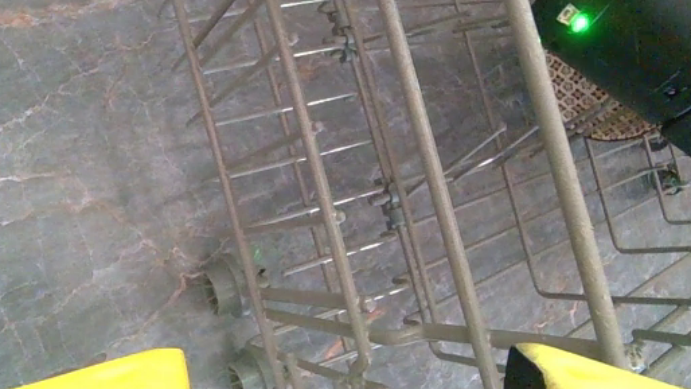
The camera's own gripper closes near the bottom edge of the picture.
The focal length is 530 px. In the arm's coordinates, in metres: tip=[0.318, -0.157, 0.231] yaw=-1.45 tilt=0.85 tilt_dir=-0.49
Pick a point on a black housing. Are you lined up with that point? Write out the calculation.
Black housing: at (668, 2)
Spot straight below the gripper: (120, 320)
Offset right in the picture ≈ 0.099 m
Offset up in the picture ≈ 0.094 m
Picture right, in the arm's axes = (cos(yaw), sin(yaw)) = (cos(-1.45), sin(-1.45)) = (0.121, -0.993)
Picture up, in the arm's axes = (-sin(yaw), cos(yaw)) = (0.993, 0.121)
Move = offset right × picture right + offset up × picture up = 0.099 × (0.121, -0.993) + 0.094 × (0.993, 0.121) = (0.105, -0.087) m
Target = tip + move = (0.318, -0.157) + (0.105, -0.087) = (0.423, -0.244) m
Distance to move = √(0.105² + (-0.087)²) = 0.136 m
Lined up (within 0.02 m)? 0.136 ≥ 0.02, so no
